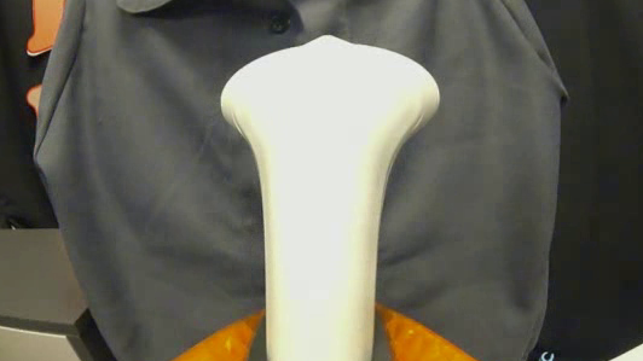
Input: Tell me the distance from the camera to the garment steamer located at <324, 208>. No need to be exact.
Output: 5 inches
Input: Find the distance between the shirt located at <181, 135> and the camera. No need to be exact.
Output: 13 inches
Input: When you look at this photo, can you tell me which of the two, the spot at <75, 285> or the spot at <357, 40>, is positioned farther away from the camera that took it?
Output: the spot at <75, 285>
